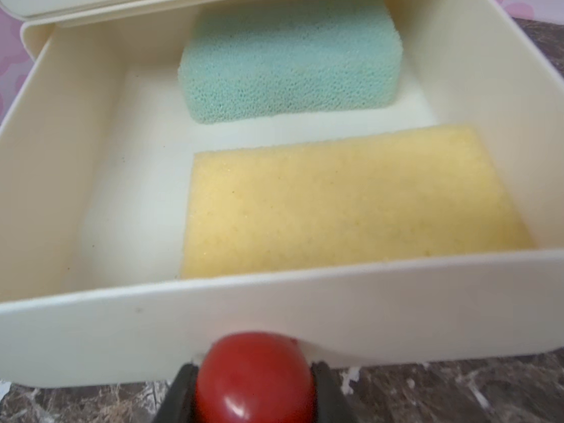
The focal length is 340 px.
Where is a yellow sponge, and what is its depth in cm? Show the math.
Pixel: (404, 195)
Opposite edges: (188, 213), (502, 185)
Span in the image = √((502 - 188)² + (213 - 185)²) = 315 px
Actual span ≈ 12.3 cm
Depth = focal length · actual span / span in the image = 340 · 12.3 / 315 = 13.3 cm
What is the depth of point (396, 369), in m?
0.175
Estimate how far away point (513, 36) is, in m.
0.118
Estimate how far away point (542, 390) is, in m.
0.160
